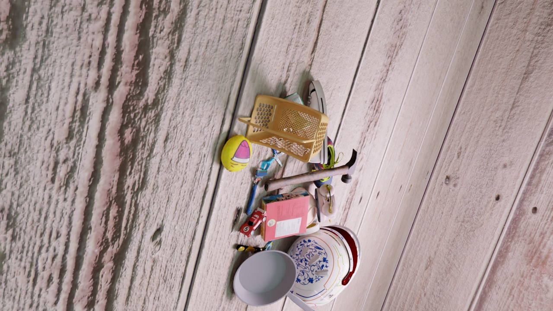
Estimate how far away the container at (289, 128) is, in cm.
96.5
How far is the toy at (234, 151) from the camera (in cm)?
96.8
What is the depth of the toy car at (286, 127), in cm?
111.6
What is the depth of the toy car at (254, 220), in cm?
113.7
